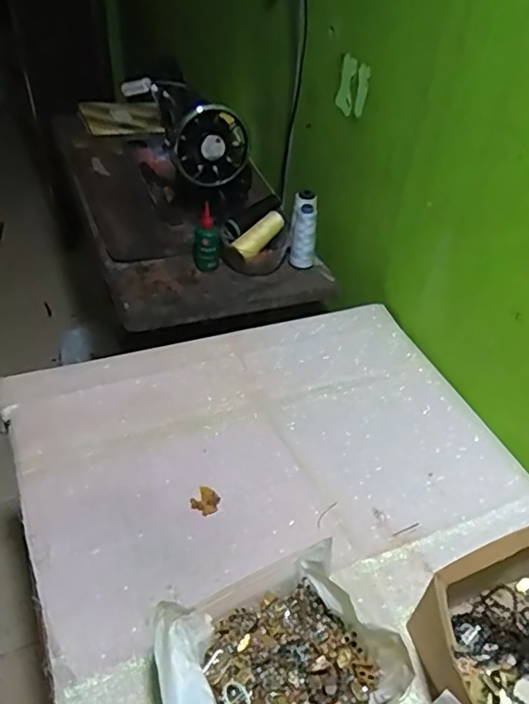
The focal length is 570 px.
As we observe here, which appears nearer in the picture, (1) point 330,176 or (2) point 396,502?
(2) point 396,502

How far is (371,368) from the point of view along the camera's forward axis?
2.794 feet

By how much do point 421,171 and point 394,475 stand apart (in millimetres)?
427

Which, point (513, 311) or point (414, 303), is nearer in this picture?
point (513, 311)

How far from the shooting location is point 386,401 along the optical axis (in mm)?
802

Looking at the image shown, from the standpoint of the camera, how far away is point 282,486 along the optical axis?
686 millimetres

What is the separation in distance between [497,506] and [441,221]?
389 millimetres

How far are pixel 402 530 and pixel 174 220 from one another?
0.71m

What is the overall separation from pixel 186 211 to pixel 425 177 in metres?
0.47

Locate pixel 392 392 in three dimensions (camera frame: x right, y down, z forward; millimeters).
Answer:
(187, 60, 814)

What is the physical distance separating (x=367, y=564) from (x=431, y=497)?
0.13 meters

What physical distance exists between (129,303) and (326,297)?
0.34 m

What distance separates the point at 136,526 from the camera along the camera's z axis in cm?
64.5

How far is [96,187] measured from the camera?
1224 mm

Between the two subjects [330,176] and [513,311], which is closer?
[513,311]

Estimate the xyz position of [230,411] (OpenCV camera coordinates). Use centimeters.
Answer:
(-4.6, 8.2, 77.9)

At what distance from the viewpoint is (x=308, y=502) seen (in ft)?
2.19

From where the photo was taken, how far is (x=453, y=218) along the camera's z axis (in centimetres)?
76.5

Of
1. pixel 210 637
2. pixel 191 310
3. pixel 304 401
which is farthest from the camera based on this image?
pixel 191 310

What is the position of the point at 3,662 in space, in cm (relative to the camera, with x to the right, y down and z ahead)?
(-54.4, 64.7, 117.0)

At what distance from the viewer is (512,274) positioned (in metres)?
0.70

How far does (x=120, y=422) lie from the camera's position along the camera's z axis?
0.76m

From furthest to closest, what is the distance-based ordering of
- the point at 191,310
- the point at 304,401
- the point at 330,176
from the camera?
1. the point at 330,176
2. the point at 191,310
3. the point at 304,401
